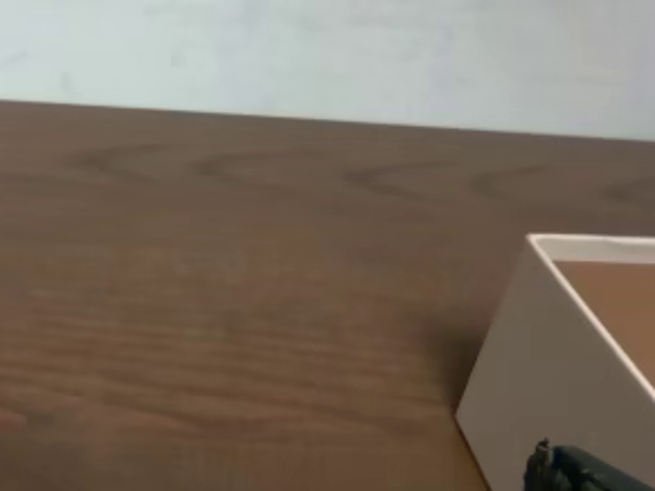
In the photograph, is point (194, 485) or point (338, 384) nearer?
point (194, 485)

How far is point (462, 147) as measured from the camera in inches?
24.65

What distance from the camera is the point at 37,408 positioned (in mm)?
307

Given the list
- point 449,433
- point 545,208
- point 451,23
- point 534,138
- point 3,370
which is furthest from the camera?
point 534,138

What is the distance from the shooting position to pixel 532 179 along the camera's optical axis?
1.961 ft

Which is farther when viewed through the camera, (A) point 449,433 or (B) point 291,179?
(B) point 291,179

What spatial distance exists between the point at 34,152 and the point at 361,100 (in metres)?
0.272

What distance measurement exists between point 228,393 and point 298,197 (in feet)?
0.652

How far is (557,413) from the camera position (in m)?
0.283

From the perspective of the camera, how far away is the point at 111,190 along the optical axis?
47.1 centimetres

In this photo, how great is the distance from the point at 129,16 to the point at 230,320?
288mm

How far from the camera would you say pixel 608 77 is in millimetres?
657

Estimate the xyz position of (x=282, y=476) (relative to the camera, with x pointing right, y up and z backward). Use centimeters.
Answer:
(-2.0, -9.6, -30.9)

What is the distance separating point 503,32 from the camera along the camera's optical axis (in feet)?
2.019

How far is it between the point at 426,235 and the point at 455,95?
188mm

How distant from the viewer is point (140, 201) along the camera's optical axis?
1.532 feet

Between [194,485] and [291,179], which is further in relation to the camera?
[291,179]

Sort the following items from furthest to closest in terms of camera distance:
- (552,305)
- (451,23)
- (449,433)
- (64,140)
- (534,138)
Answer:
(534,138)
(451,23)
(64,140)
(449,433)
(552,305)

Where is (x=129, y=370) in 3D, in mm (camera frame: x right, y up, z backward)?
(-94, -59, -338)

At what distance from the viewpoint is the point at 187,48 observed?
0.568 meters

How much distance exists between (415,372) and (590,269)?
104 mm

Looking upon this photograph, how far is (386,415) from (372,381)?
0.071 feet

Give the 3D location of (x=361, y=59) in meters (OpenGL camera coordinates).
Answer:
(0.025, 0.150, -0.604)
